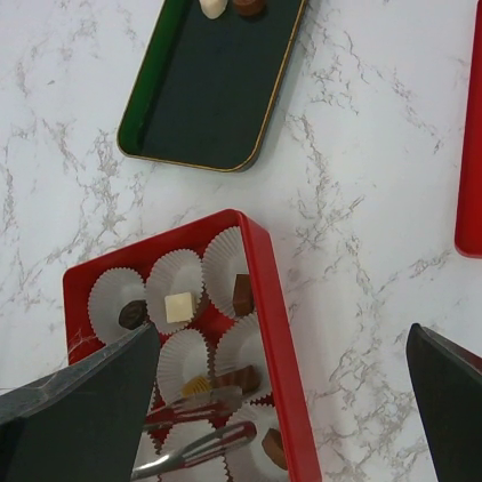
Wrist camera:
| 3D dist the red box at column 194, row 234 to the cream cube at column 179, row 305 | 71 mm |
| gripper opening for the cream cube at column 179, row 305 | 29 mm |
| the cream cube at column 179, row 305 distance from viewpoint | 434 mm |
